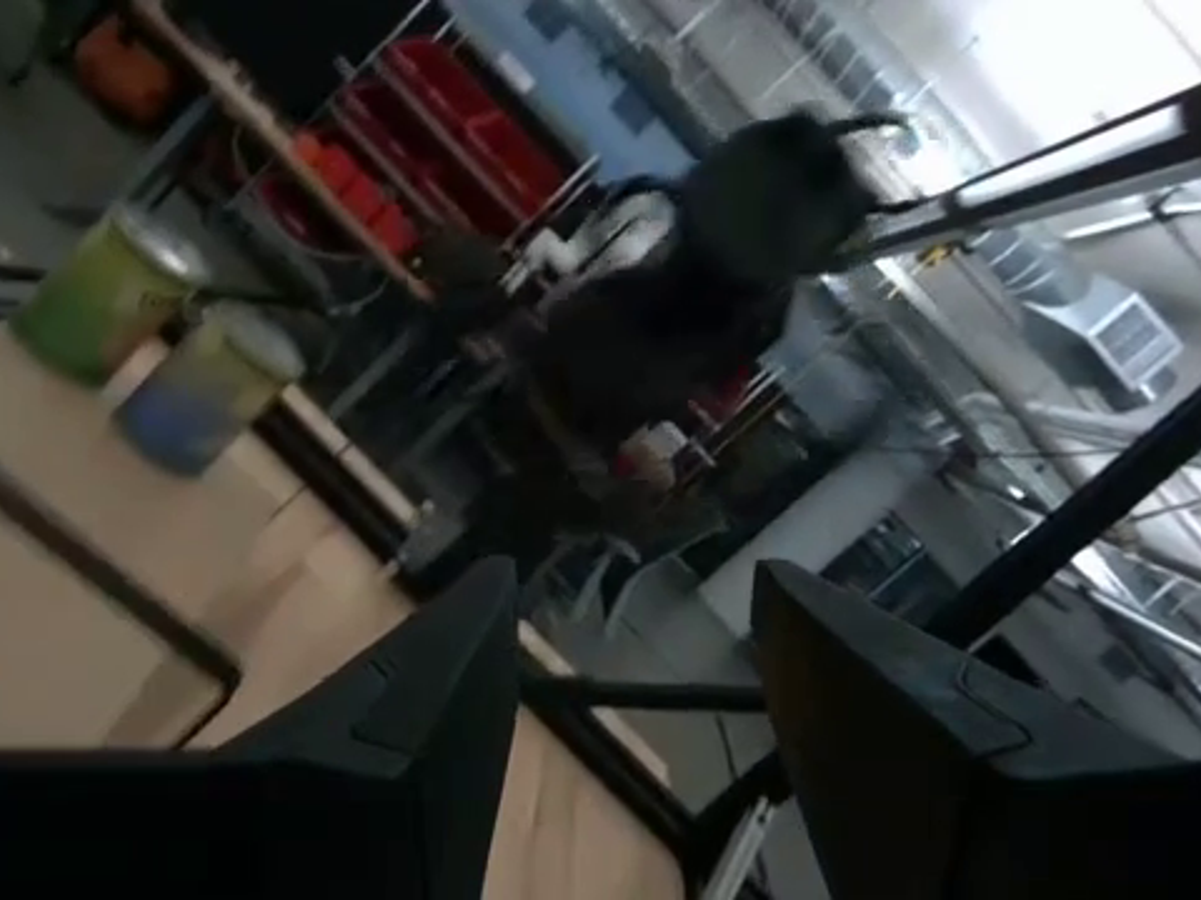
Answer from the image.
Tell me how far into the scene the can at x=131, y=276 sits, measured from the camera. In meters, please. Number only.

0.479

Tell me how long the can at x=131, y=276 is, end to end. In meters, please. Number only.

0.110

